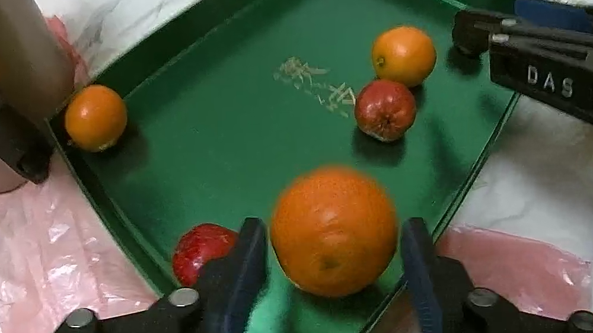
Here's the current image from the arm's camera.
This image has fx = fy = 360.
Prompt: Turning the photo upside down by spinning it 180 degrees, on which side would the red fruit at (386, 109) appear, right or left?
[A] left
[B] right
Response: A

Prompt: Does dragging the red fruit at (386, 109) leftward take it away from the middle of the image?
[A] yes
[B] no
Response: B

